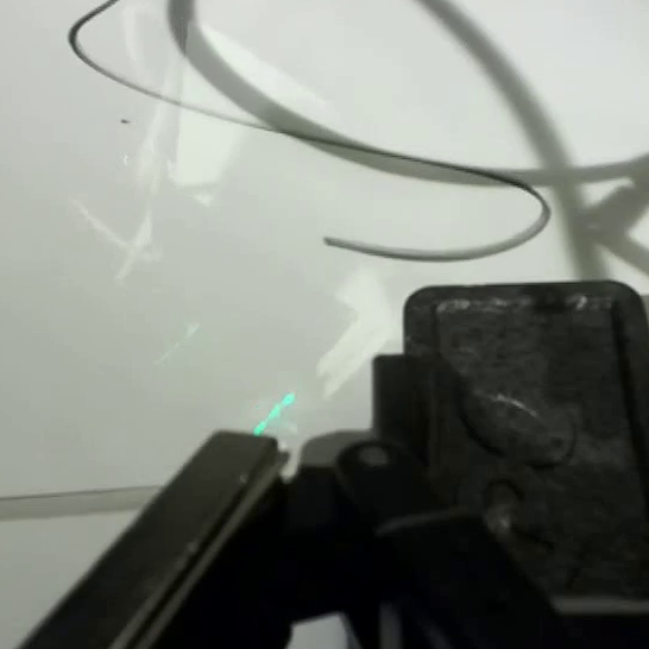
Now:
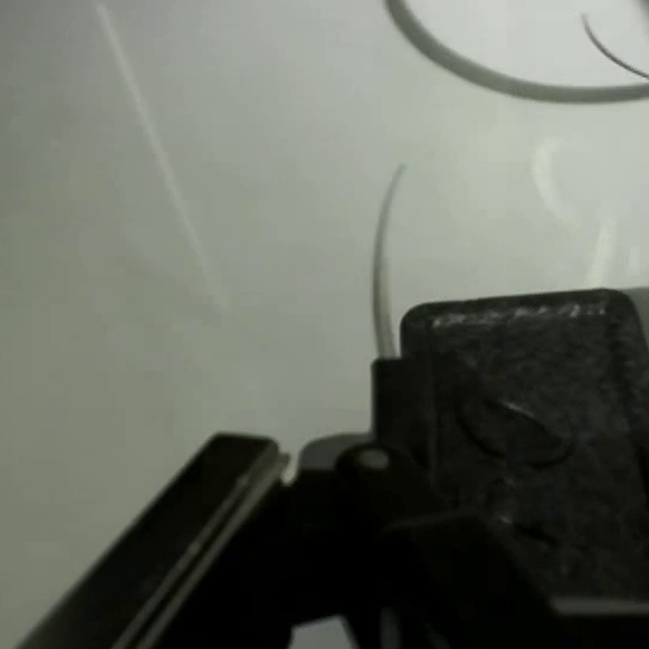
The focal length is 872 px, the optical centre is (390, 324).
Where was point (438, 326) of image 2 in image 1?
moved
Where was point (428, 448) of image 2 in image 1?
on the gripper
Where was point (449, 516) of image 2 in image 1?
on the gripper
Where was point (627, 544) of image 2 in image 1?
moved
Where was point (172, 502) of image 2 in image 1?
on the gripper
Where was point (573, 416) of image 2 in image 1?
moved
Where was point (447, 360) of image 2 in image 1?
moved
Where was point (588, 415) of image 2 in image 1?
moved
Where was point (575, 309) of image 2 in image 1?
moved
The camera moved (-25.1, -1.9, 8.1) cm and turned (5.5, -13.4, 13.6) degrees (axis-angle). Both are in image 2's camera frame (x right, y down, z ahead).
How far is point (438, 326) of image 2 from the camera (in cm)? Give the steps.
Match in image 1: it moved, so can't triangulate
Depth by eye ≈ 17.6 cm
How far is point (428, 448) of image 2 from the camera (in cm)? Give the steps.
Match in image 1: it moves with the camera, so can't triangulate
Depth by eye ≈ 15.0 cm
